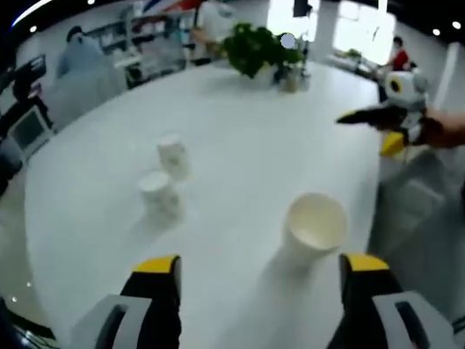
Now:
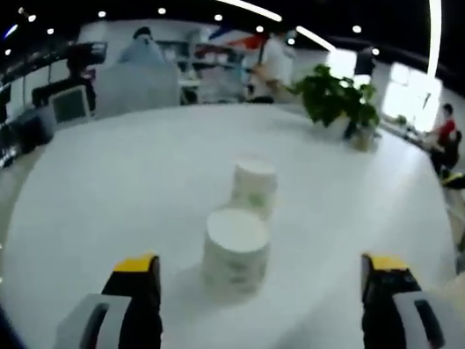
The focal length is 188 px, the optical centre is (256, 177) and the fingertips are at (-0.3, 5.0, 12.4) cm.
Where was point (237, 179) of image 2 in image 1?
[159, 153]
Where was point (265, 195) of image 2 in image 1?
[177, 157]
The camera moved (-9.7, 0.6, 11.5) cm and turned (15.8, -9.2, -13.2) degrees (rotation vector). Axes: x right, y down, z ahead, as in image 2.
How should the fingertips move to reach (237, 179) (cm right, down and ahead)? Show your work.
Same point in image 1: (159, 153)
Lens distortion: too large to triangulate
Depth ≈ 22.5 cm
Right of the camera = (x − centre x) × depth / focal length = (237 − 256) × 22.5 / 188 = -2.3 cm
Down from the camera = (y − centre y) × depth / focal length = (179 − 177) × 22.5 / 188 = 0.2 cm
Offset = (right, down, depth) − fingertips = (-2.3, 0.2, 22.5) − (-0.3, 5.0, 12.4) = (-2.0, -4.8, 10.1) cm
Between the fingers? no
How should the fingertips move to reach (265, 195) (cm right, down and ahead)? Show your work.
Same point in image 1: (177, 157)
Lens distortion: too large to triangulate
Depth ≈ 22.7 cm
Right of the camera = (x − centre x) × depth / focal length = (265 − 256) × 22.7 / 188 = 1.1 cm
Down from the camera = (y − centre y) × depth / focal length = (195 − 177) × 22.7 / 188 = 2.2 cm
Offset = (right, down, depth) − fingertips = (1.1, 2.2, 22.7) − (-0.3, 5.0, 12.4) = (1.4, -2.8, 10.3) cm
Between the fingers? no
